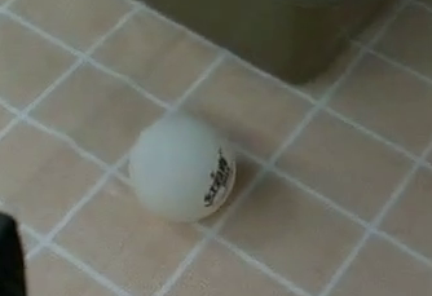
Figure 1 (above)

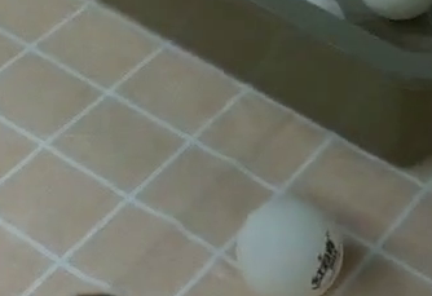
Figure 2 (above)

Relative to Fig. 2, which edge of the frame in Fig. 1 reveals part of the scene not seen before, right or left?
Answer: right
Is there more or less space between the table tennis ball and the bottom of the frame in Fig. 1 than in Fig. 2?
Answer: more
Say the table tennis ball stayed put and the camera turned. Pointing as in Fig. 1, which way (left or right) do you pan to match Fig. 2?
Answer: left
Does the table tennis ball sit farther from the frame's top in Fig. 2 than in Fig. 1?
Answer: yes
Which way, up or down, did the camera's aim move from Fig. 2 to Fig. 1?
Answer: down
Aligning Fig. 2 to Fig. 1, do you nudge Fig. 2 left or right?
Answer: left
